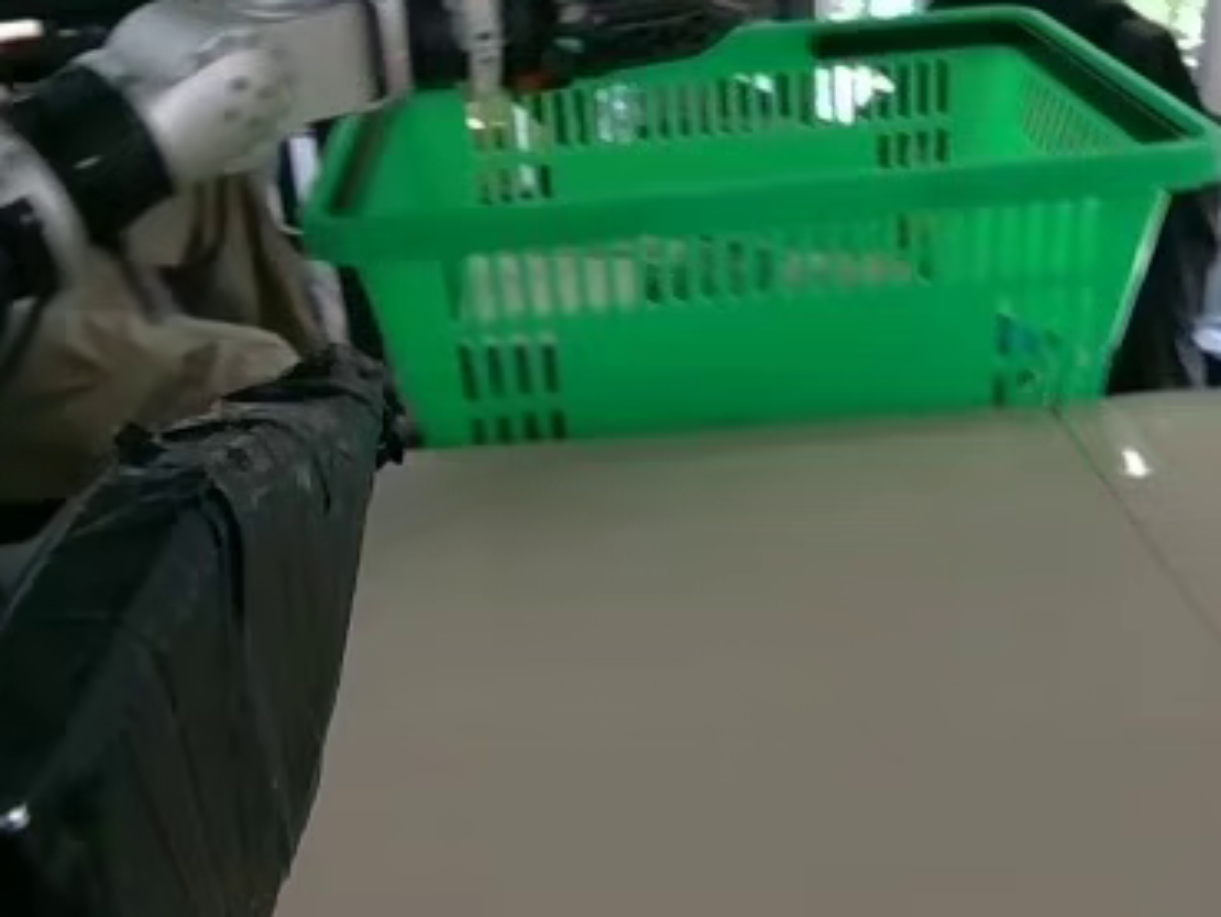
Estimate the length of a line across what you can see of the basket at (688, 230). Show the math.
Actual size ≈ 36.6 cm
Edges: (316, 256), (1165, 198)
Size in pixels = √((1165 − 316)² + (256 − 198)²) = 851 px
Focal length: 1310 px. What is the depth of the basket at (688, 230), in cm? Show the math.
Depth = focal length × actual size / size in pixels = 1310 × 36.6 / 851 = 56.3 cm
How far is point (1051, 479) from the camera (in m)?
0.553
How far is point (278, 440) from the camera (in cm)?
8.3
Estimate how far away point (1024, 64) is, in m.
0.784
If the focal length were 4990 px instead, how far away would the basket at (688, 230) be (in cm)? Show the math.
Depth = focal length × actual size / size in pixels = 4990 × 36.6 / 851 = 214.6 cm
